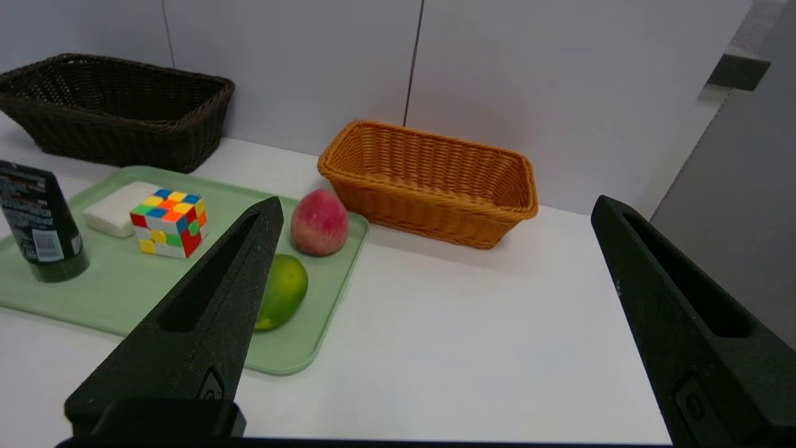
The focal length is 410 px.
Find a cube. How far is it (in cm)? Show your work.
Position in the image: (170, 215)
Opposite edges: (164, 256), (173, 191)
Size in the image = √((173 − 164)² + (256 − 191)²) = 66 px
Real size ≈ 7.6 cm
Distance from the camera = focal length × real size ÷ size in the image = 410 × 7.6 ÷ 66 = 47.2 cm
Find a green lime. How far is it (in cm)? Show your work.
Position in the image: (286, 287)
Opposite edges: (275, 327), (294, 257)
Size in the image = √((294 − 275)² + (327 − 257)²) = 73 px
Real size ≈ 7.0 cm
Distance from the camera = focal length × real size ÷ size in the image = 410 × 7.0 ÷ 73 = 39.3 cm
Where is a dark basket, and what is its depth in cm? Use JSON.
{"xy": [78, 114], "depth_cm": 51.8}
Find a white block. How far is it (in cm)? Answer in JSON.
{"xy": [106, 215], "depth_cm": 47.2}
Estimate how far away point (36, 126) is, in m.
0.565
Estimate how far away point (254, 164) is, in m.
0.670
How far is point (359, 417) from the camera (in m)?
0.351
